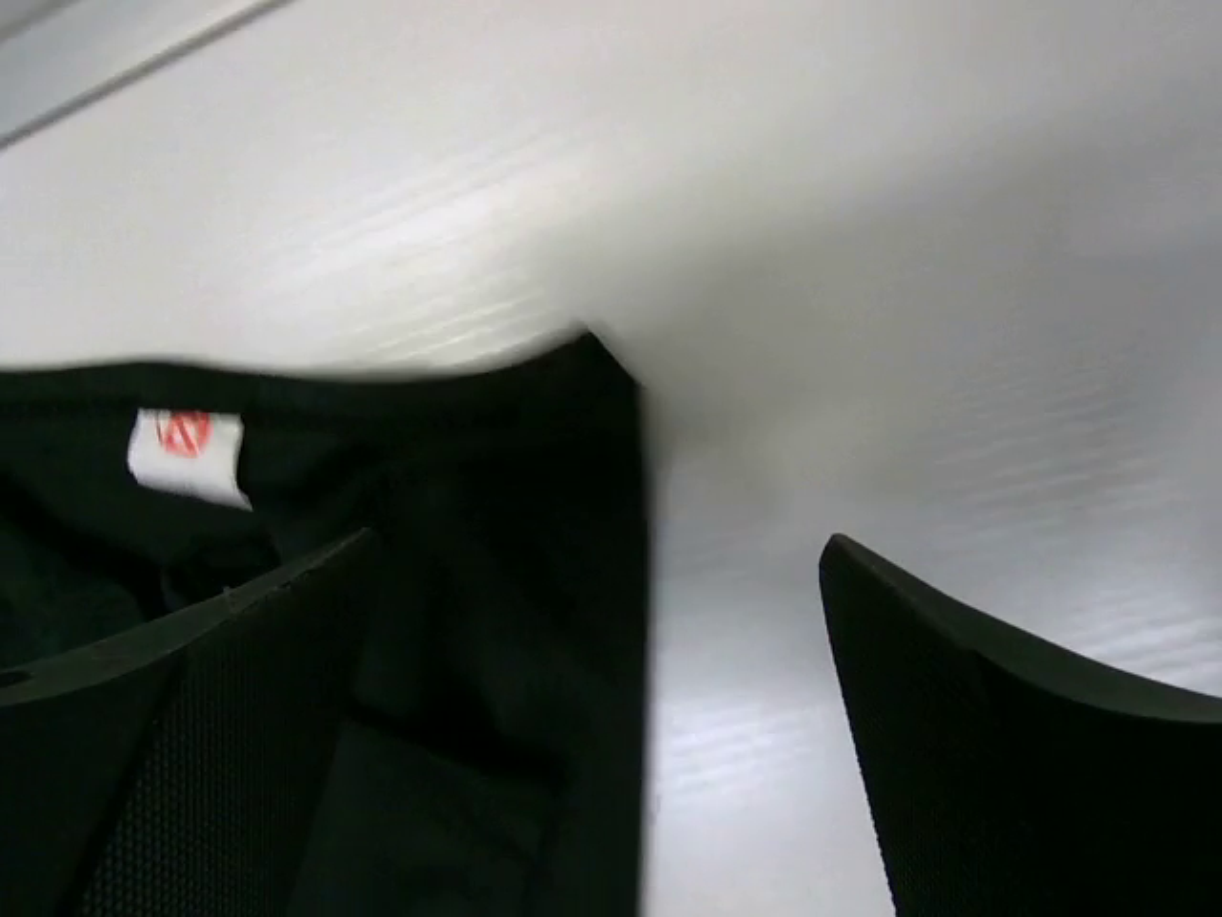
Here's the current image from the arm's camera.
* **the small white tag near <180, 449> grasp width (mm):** 21
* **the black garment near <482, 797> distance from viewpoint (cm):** 19.9
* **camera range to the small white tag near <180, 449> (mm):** 193
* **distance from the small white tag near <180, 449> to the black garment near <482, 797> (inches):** 4.8
